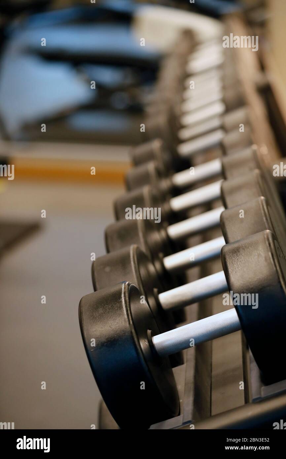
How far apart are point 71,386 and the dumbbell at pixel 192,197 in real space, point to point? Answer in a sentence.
In the real scene, point 71,386 and the dumbbell at pixel 192,197 are separated by 62 centimetres, point to point.

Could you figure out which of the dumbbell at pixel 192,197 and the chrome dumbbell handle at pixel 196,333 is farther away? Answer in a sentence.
When the dumbbell at pixel 192,197 and the chrome dumbbell handle at pixel 196,333 are compared by camera distance, the farther is the dumbbell.

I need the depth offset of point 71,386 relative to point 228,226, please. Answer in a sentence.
Measured from the camera, point 71,386 sits behind point 228,226 by 72 centimetres.

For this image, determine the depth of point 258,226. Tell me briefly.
The depth of point 258,226 is 106 centimetres.

